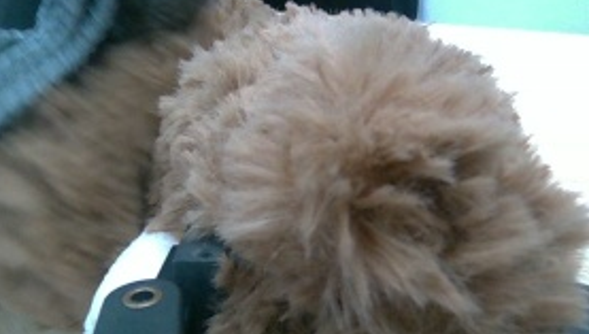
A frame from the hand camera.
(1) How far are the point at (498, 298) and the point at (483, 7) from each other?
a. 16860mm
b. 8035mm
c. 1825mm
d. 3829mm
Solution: c
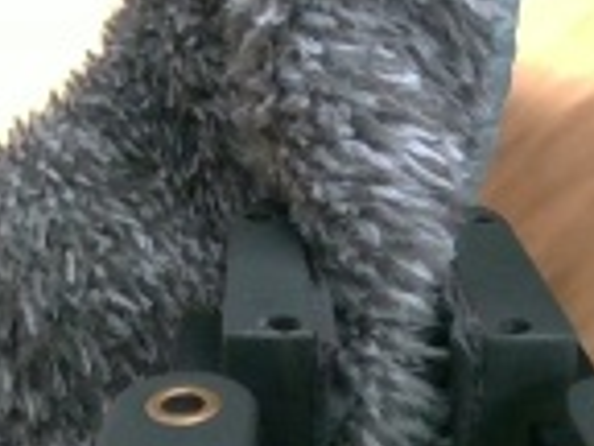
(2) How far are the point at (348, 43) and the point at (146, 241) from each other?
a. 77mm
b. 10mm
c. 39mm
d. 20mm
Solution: c
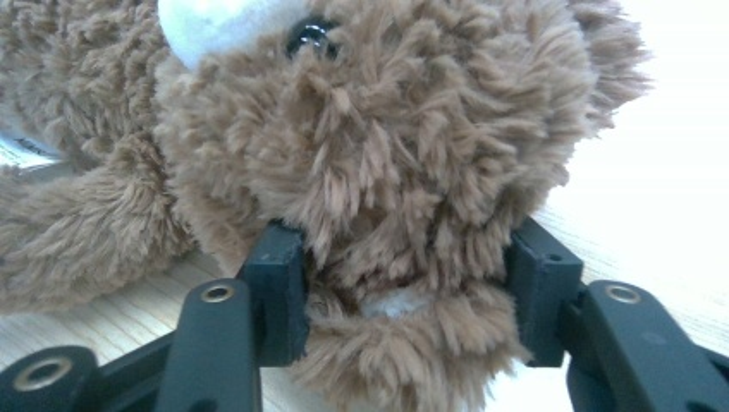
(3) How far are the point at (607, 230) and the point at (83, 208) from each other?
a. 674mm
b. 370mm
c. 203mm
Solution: c
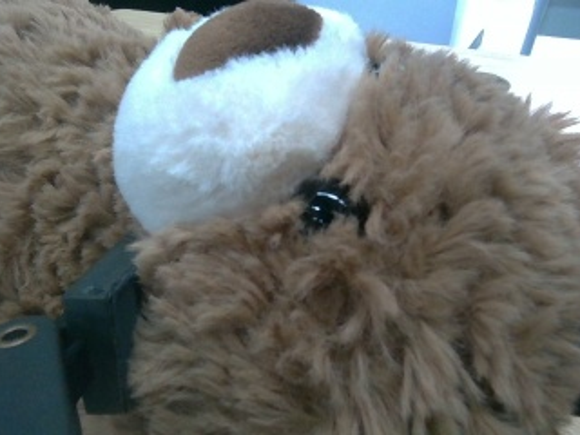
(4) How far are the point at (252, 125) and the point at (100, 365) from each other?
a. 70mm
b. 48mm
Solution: b
